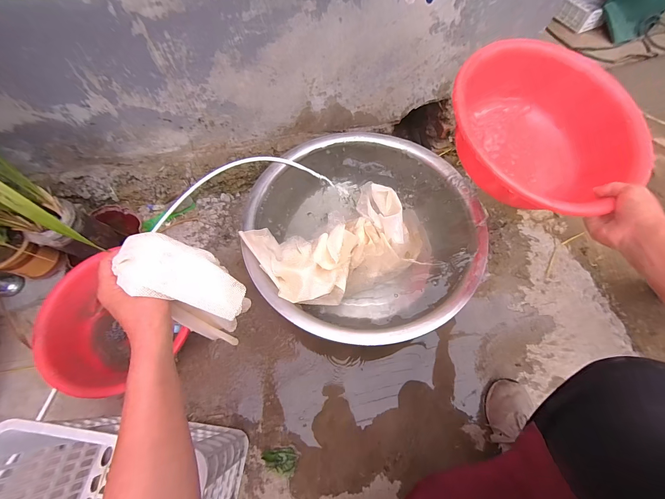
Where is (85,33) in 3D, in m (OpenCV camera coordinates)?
(-0.519, -0.455, 0.600)

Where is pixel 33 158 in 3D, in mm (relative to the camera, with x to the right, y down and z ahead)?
(-874, -266, 834)

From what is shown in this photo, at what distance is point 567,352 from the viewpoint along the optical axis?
0.750 m

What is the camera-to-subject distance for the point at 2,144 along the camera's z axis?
29.69 inches

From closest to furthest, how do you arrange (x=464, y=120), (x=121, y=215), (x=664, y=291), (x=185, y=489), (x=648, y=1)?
(x=185, y=489)
(x=664, y=291)
(x=464, y=120)
(x=121, y=215)
(x=648, y=1)

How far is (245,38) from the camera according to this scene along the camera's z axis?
681 millimetres

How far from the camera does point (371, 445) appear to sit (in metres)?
0.661

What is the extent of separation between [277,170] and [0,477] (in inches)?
30.11

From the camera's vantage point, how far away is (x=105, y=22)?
0.589 m

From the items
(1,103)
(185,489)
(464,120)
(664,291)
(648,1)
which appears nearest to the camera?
(185,489)

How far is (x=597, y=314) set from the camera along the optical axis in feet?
2.594

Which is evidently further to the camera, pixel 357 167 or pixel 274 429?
pixel 357 167

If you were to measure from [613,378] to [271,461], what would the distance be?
2.143 ft

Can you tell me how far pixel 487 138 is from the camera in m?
0.582

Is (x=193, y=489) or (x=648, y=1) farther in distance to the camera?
(x=648, y=1)

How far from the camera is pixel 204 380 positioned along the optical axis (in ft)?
2.377

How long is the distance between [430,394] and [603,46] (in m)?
1.963

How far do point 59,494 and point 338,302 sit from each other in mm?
663

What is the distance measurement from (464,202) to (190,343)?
80.3cm

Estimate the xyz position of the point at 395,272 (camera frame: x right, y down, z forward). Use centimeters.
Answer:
(14.9, 5.3, 67.2)

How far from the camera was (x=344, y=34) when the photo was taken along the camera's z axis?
28.62 inches

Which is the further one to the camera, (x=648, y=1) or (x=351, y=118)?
(x=648, y=1)

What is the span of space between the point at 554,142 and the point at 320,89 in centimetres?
61.1
